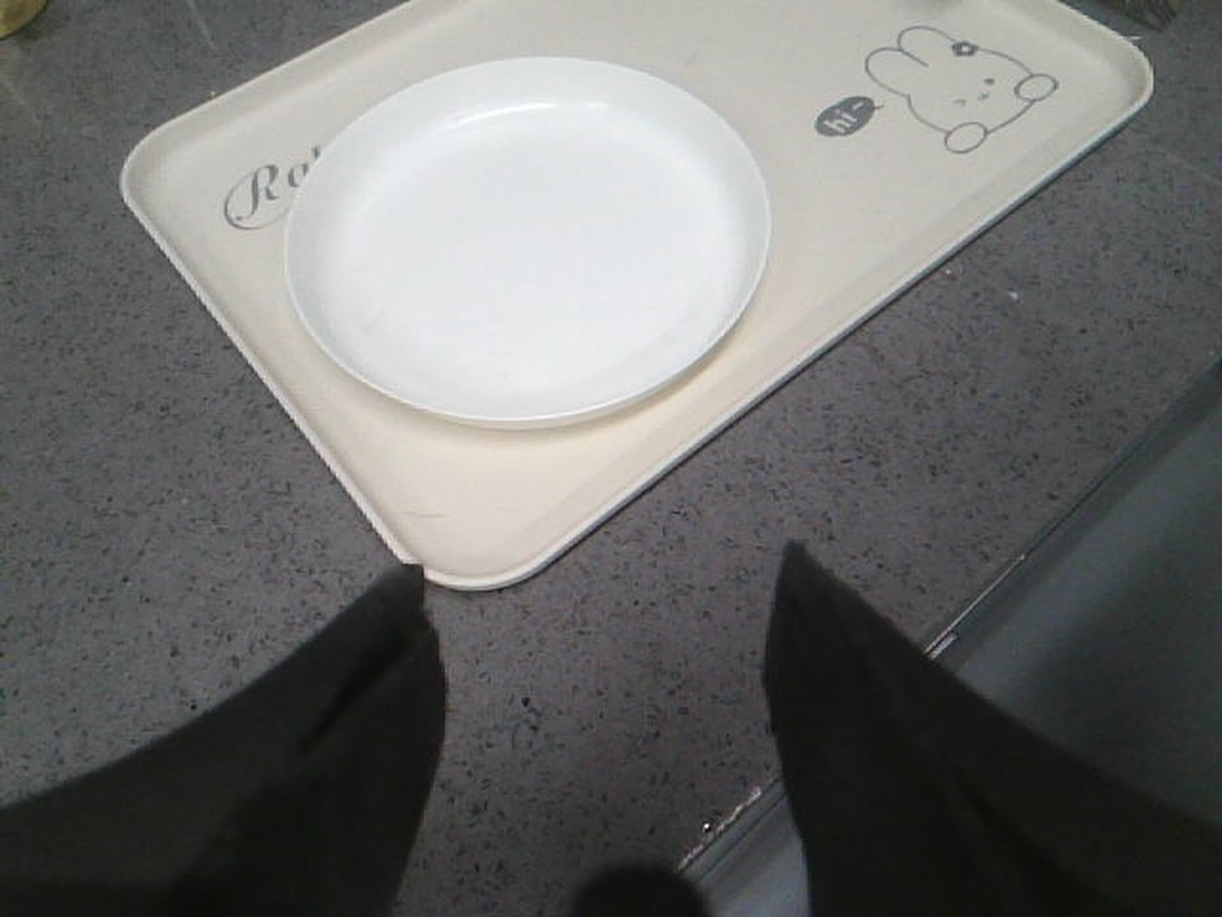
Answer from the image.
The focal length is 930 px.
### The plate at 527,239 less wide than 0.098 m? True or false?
False.

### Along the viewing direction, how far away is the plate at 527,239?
About 37.3 cm.

